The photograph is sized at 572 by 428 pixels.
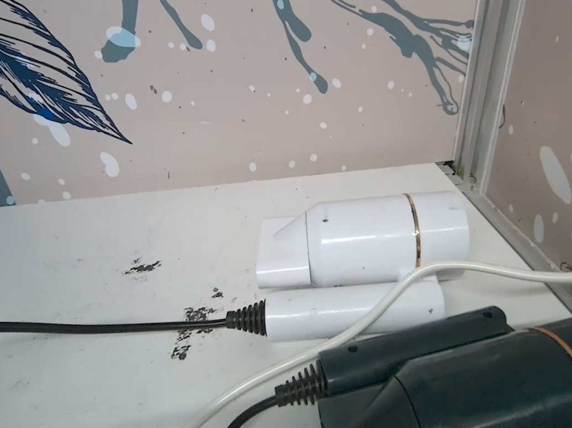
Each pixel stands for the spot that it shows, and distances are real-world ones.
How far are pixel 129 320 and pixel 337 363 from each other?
173mm

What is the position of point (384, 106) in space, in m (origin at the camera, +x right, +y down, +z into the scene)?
(0.128, -0.128, 0.476)

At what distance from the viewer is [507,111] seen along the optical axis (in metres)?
0.427

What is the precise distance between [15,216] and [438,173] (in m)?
0.475

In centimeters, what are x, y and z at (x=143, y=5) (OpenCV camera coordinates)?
(-13.8, -19.3, 42.5)

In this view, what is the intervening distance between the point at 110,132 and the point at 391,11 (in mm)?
346

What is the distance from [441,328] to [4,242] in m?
0.411

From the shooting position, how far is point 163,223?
0.411 meters

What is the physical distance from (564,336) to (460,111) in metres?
0.379

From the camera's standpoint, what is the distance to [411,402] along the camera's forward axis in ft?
0.499

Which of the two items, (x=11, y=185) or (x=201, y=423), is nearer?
(x=201, y=423)

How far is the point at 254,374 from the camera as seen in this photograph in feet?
0.784

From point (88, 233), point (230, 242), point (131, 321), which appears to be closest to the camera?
point (131, 321)

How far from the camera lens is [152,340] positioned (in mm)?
278

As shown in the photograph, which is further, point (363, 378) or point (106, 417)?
point (106, 417)

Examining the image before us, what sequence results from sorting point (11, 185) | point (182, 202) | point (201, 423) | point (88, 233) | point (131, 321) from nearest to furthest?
point (201, 423) → point (131, 321) → point (88, 233) → point (182, 202) → point (11, 185)

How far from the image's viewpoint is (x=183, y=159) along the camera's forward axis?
493 mm

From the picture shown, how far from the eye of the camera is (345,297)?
9.75 inches

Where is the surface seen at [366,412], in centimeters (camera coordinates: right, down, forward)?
(3.8, 8.7, 16.4)

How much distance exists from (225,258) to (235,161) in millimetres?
179

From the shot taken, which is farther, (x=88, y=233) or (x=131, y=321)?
(x=88, y=233)

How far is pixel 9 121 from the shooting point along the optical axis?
1.530 ft

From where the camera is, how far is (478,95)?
442mm
